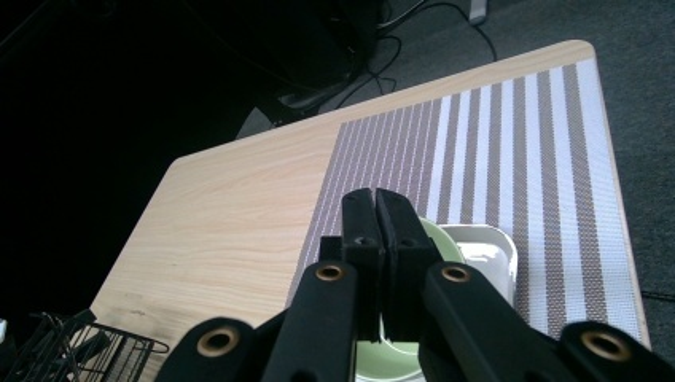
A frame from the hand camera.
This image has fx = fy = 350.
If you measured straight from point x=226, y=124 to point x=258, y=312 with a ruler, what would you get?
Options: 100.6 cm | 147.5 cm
147.5 cm

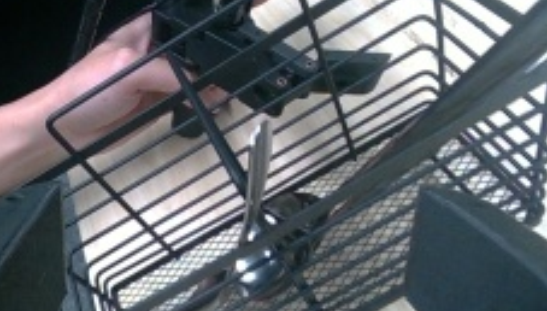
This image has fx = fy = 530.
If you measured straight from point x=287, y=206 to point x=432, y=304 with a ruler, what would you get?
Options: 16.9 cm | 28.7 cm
16.9 cm

